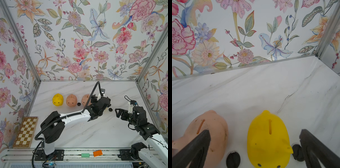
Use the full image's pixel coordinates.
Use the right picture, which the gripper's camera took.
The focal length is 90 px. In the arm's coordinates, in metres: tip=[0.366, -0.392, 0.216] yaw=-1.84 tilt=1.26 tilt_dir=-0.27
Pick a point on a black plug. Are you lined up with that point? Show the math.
Black plug: at (232, 159)
Going straight down, the gripper lands at: (256, 156)
Error right in the picture: about -0.059 m
Error up in the picture: about 0.010 m (measured in the arm's xy plane; from this camera angle, the point appears below the landing spot)
Picture right, in the arm's axes = (cos(yaw), sin(yaw)) = (cos(-1.84), sin(-1.84)) = (-0.266, -0.964)
Picture up, in the arm's axes = (-sin(yaw), cos(yaw)) = (0.964, -0.266)
Move = error right * picture right + error up * picture up = -0.059 * (-0.266, -0.964) + 0.010 * (0.964, -0.266) = (0.025, 0.054) m
Target = tip + move = (0.366, -0.392) + (0.025, 0.054) = (0.391, -0.338) m
Distance to move = sqrt(0.025^2 + 0.054^2) = 0.060 m
Lined up (within 0.02 m)? 0.060 >= 0.02, so no
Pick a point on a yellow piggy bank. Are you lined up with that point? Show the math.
Yellow piggy bank: at (267, 139)
Going straight down, the gripper lands at: (256, 156)
Error right in the picture: about 0.023 m
Error up in the picture: about 0.023 m
Picture right, in the arm's axes = (cos(yaw), sin(yaw)) = (cos(-1.84), sin(-1.84)) = (-0.266, -0.964)
Picture up, in the arm's axes = (-sin(yaw), cos(yaw)) = (0.964, -0.266)
Move = error right * picture right + error up * picture up = 0.023 * (-0.266, -0.964) + 0.023 * (0.964, -0.266) = (0.016, -0.028) m
Target = tip + move = (0.366, -0.392) + (0.016, -0.028) = (0.382, -0.420) m
Distance to move = sqrt(0.016^2 + (-0.028)^2) = 0.032 m
Lined up (within 0.02 m)? 0.032 >= 0.02, so no
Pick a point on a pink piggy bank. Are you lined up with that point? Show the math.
Pink piggy bank: at (212, 127)
Going straight down, the gripper lands at: (256, 156)
Error right in the picture: about -0.096 m
Error up in the picture: about 0.049 m
Picture right, in the arm's axes = (cos(yaw), sin(yaw)) = (cos(-1.84), sin(-1.84)) = (-0.266, -0.964)
Picture up, in the arm's axes = (-sin(yaw), cos(yaw)) = (0.964, -0.266)
Move = error right * picture right + error up * picture up = -0.096 * (-0.266, -0.964) + 0.049 * (0.964, -0.266) = (0.073, 0.080) m
Target = tip + move = (0.366, -0.392) + (0.073, 0.080) = (0.439, -0.312) m
Distance to move = sqrt(0.073^2 + 0.080^2) = 0.108 m
Lined up (within 0.02 m)? 0.108 >= 0.02, so no
